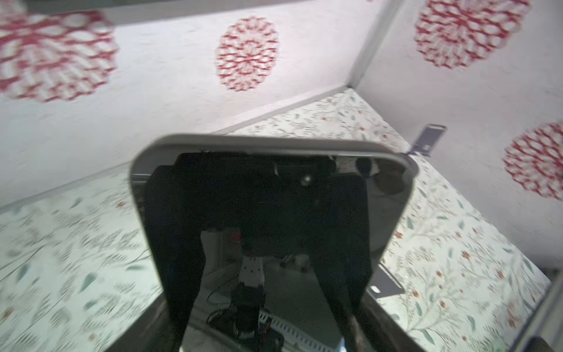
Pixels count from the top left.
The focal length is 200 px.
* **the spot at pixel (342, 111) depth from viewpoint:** 679mm
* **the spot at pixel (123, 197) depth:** 450mm
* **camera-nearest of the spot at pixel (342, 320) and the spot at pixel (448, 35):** the spot at pixel (342, 320)
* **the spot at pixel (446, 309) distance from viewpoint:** 410mm
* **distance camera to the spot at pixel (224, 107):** 562mm
